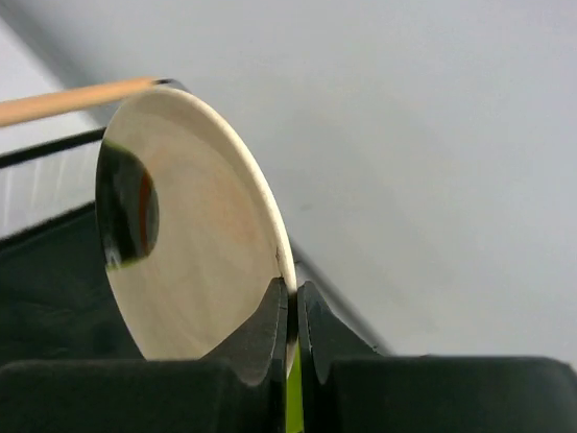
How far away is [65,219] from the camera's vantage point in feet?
1.694

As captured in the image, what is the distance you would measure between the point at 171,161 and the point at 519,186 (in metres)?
0.410

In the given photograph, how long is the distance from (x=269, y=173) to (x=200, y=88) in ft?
0.545

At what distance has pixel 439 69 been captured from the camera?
449mm

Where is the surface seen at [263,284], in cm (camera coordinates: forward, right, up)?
(15.9, -1.0, -2.6)

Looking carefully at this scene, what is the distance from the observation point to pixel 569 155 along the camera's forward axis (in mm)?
414

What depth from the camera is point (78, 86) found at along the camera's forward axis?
69.2 cm

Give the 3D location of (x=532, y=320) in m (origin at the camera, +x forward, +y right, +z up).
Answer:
(0.504, 0.310, -0.133)

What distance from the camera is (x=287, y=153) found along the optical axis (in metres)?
0.600

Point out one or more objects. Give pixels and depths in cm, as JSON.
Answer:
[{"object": "beige plate", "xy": [188, 238], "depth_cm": 19.2}]

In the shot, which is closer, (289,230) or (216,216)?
(216,216)

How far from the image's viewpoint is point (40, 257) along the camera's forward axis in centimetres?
47.5

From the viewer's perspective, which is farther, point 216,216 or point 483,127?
point 483,127

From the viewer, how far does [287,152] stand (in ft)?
1.964

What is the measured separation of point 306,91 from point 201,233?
1.330ft

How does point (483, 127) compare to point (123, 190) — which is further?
point (483, 127)

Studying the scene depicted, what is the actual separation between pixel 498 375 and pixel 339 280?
61.2cm

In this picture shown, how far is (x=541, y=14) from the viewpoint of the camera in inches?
15.04
